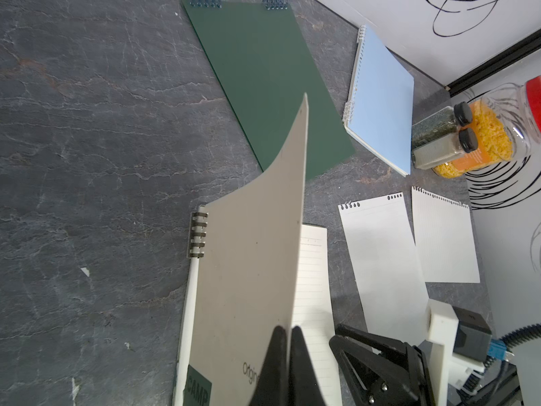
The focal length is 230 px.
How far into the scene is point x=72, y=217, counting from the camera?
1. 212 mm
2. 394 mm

1.

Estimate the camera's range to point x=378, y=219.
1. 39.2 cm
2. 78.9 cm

1.

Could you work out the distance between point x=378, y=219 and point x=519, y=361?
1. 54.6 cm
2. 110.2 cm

1.

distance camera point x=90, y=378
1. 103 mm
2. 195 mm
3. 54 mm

2.

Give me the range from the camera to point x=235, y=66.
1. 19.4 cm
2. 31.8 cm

2.

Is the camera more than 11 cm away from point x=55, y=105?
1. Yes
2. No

1.

